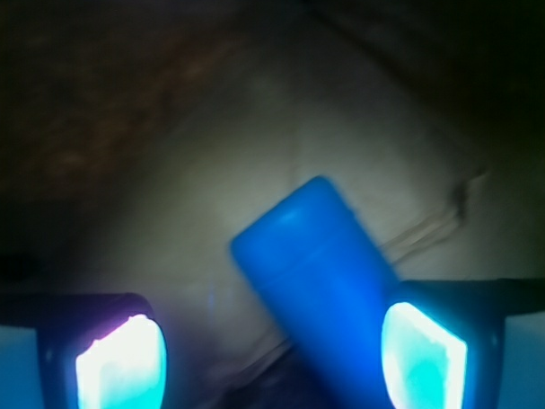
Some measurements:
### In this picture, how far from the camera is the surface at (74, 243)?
4.2in

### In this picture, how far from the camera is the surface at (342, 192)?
3.9in

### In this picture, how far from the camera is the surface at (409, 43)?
3.8in

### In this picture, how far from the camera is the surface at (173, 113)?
4.3in

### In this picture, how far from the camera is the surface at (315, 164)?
4.0in

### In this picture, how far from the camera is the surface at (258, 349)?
3.8in

